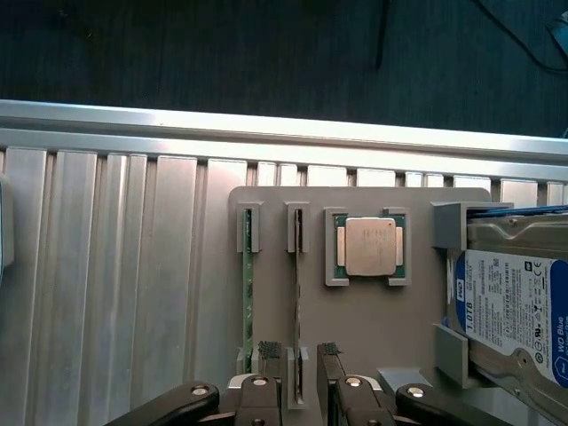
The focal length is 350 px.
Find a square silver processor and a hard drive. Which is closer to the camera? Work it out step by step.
Square silver processor: at (369, 235), depth ≈ 25.8 cm
Hard drive: at (508, 281), depth ≈ 19.8 cm
Comparison: 19.8 < 25.8
Closer to the camera: hard drive
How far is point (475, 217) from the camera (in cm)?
23.5
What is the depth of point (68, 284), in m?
0.27
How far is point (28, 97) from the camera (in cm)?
109.6
